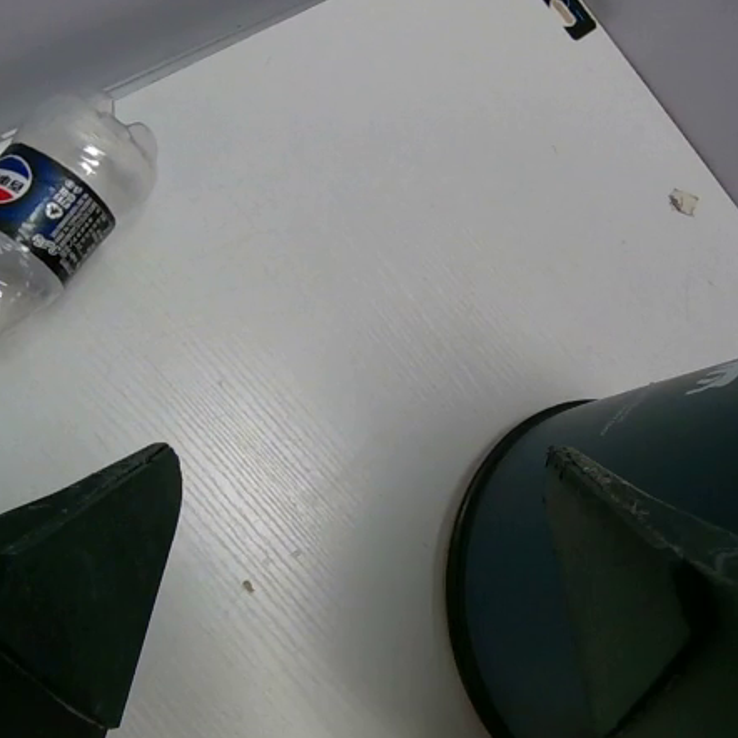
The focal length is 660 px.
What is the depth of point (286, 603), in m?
0.336
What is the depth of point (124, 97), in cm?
36.7
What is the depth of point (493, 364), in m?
0.416
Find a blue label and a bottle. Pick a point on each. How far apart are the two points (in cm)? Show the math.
Blue label: pixel (25, 196), depth ≈ 27.9 cm
Bottle: pixel (0, 254), depth ≈ 27.5 cm
Offset in the image plane ≈ 2.7 cm
Depth offset = 27.9 - 27.5 = 0.4 cm
Total distance = sqrt(offset in the image plane^2 + depth offset^2) = sqrt(2.7^2 + 0.4^2) = 2.7 cm
